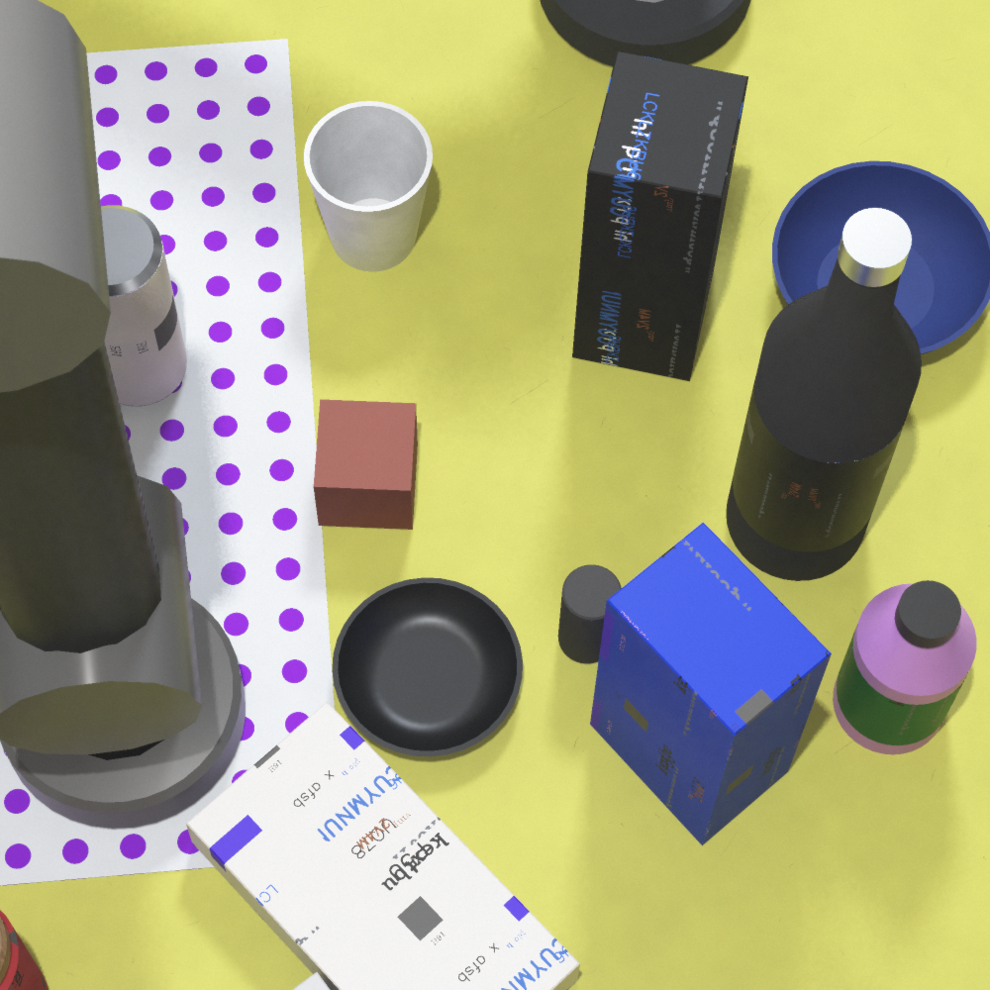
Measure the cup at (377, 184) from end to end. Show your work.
Real size: about 9.5 cm
Endpoints: (349, 104), (404, 258)
Size in the image = sqrt((404 - 349)^2 + (258 - 104)^2) = 164 px
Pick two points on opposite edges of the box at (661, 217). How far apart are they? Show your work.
Real size: about 6.8 cm
Endpoints: (585, 204), (721, 228)
Size in the image = sqrt((721 - 585)^2 + (228 - 204)^2) = 138 px
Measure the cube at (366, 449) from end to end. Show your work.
Real size: about 7.0 cm
Endpoints: (363, 527), (368, 401)
Size in the image = sqrt((368 - 363)^2 + (527 - 401)^2) = 126 px
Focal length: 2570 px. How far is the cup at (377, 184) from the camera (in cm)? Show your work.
Depth = focal length * real size / size in the image = 2570 * 9.5 / 164 = 148.9 cm
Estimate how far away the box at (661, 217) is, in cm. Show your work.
Depth = focal length * real size / size in the image = 2570 * 6.8 / 138 = 126.6 cm
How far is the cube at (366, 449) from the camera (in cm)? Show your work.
Depth = focal length * real size / size in the image = 2570 * 7.0 / 126 = 142.8 cm
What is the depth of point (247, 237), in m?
1.459
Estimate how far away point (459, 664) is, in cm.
135.1
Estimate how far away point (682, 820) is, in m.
1.315
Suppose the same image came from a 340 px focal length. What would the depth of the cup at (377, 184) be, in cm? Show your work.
Depth = focal length * real size / size in the image = 340 * 9.5 / 164 = 19.7 cm
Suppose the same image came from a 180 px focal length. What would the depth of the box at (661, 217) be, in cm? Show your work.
Depth = focal length * real size / size in the image = 180 * 6.8 / 138 = 8.9 cm
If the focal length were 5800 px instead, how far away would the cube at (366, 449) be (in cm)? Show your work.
Depth = focal length * real size / size in the image = 5800 * 7.0 / 126 = 322.2 cm
